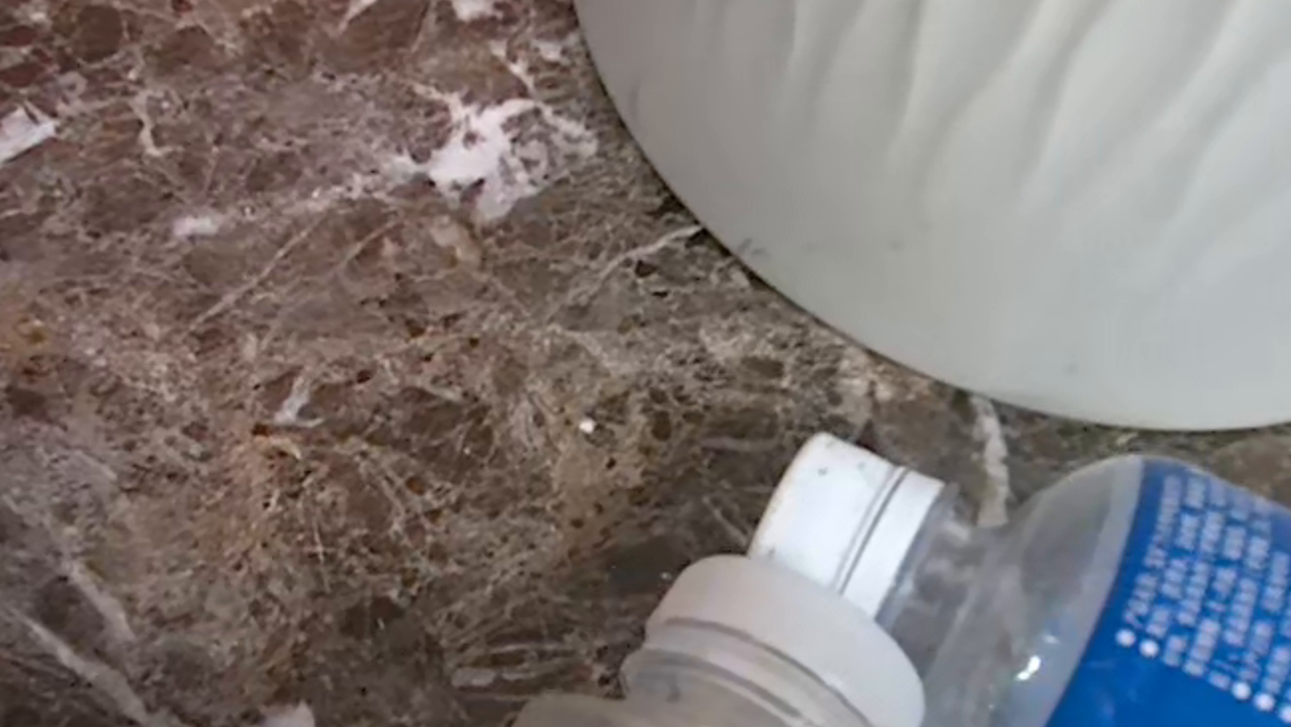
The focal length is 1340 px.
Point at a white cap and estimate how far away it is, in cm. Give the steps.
Position in the image: (841, 519)
Endpoints: (779, 484), (908, 550)
Size in pixels = √((908 − 779)² + (550 − 484)²) = 145 px
True size ≈ 2.0 cm
Distance = focal length × true size ÷ size in pixels = 1340 × 2.0 ÷ 145 = 18.5 cm
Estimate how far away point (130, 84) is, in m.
0.264
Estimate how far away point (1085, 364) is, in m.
0.225
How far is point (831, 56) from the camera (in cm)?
19.5
